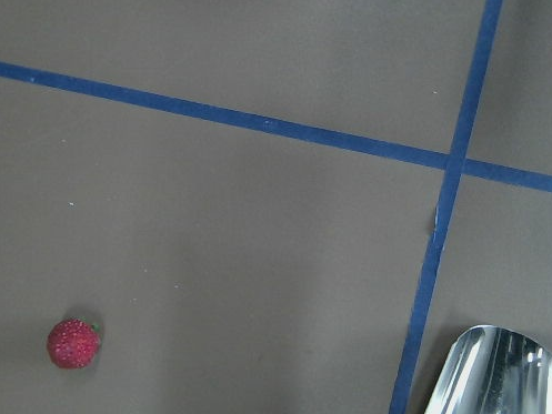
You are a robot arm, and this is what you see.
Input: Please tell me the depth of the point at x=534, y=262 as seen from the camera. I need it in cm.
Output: 31.7 cm.
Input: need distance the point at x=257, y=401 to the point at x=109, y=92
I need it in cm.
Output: 22.8 cm.
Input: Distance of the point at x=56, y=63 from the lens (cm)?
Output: 35.4 cm.
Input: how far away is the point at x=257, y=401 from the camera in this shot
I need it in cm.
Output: 33.2 cm.
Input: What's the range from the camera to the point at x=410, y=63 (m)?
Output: 0.329 m.
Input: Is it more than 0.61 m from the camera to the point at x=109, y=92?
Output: No.
